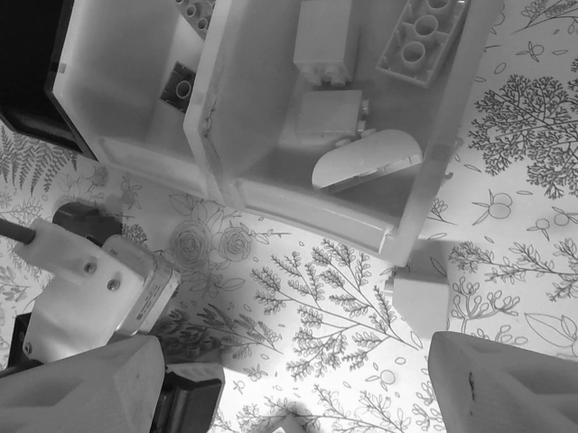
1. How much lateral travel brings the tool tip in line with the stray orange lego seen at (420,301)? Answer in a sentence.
It comes to 6.9 cm right.
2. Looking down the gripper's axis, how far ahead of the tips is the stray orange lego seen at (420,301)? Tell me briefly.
Close to 8.2 cm.
